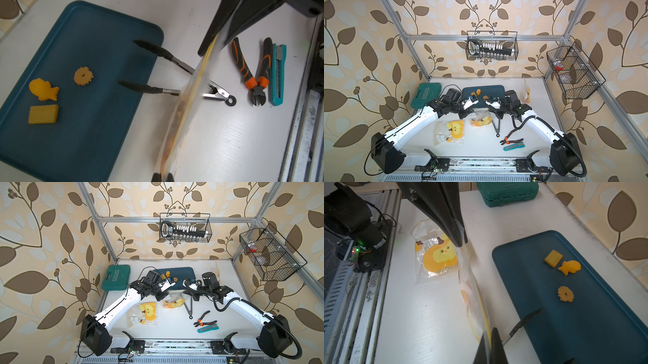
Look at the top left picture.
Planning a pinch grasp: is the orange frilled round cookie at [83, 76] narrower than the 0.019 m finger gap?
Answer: Nope
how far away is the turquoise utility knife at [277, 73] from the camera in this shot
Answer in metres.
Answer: 0.308
